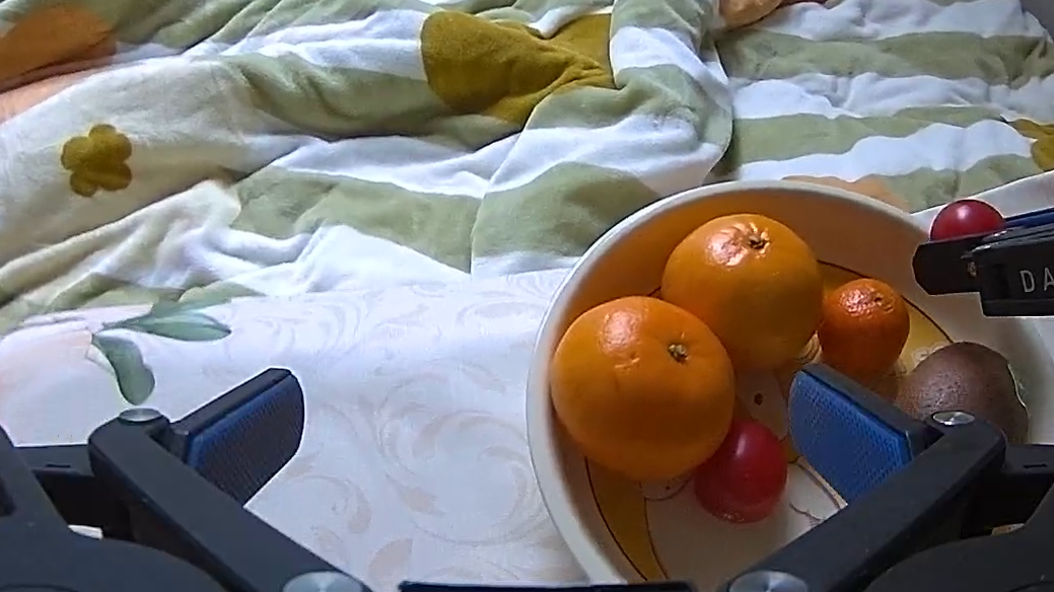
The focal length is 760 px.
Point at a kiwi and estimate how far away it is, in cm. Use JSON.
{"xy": [965, 374], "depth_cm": 21.7}
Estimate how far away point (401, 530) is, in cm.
22.5
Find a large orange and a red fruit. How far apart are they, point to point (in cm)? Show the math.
Large orange: pixel (644, 388), depth: about 20.4 cm
Red fruit: pixel (740, 485), depth: about 21.4 cm
Gap in the image plane: about 4.7 cm
Depth gap = 21.4 - 20.4 = 1.0 cm
Straight-line distance = sqrt(gap in the image plane^2 + depth gap^2) = sqrt(4.7^2 + 1.0^2) = 4.8 cm
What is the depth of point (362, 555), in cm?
21.8
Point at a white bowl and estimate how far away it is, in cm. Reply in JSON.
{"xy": [622, 530], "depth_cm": 21.9}
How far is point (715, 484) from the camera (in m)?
0.216
